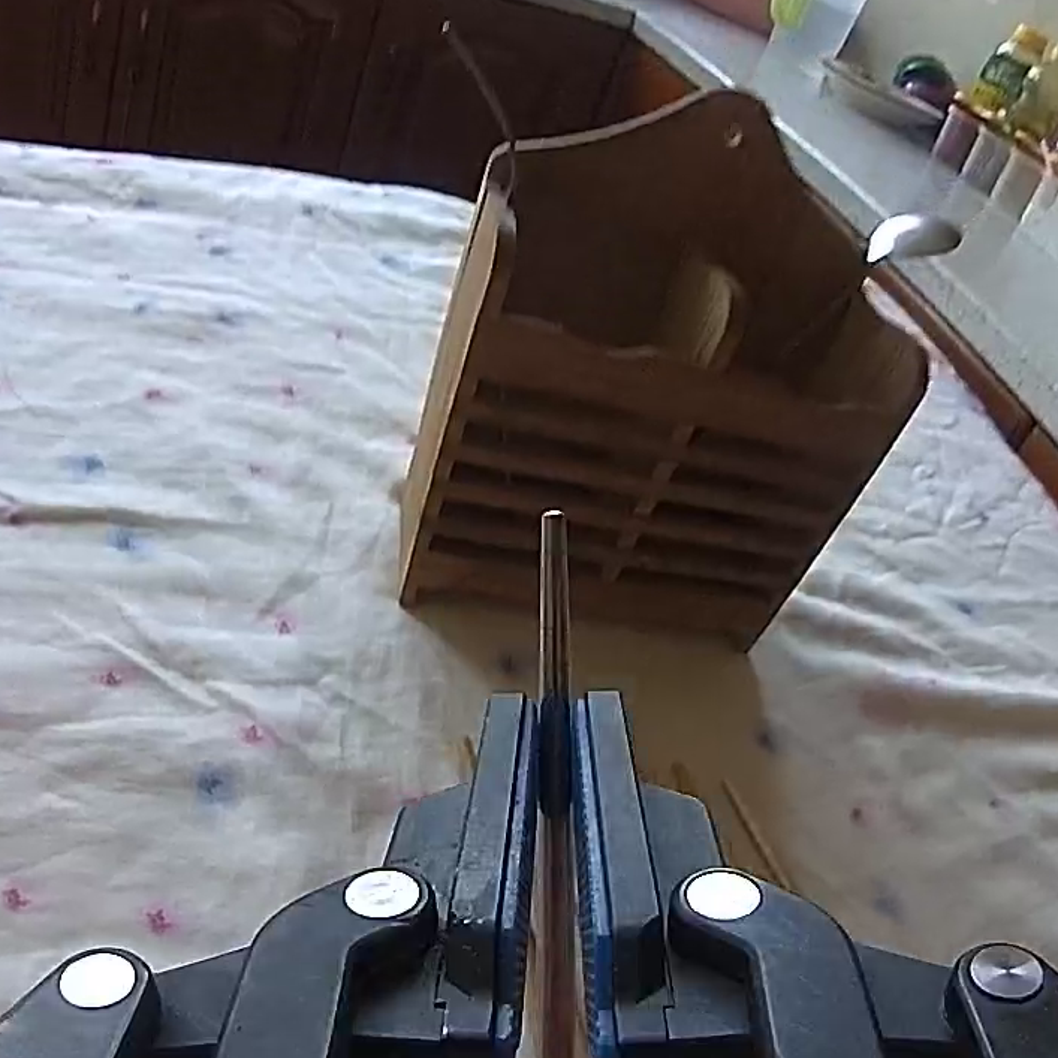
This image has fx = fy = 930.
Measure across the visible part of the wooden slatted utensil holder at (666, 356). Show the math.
Physical size: about 18.6 cm
Edges: (641, 624), (708, 94)
Size in pixels = sqrt((708 - 641)^2 + (624 - 94)^2) = 534 px
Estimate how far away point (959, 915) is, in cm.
28.0
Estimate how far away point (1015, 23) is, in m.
1.198
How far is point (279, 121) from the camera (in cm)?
121.0
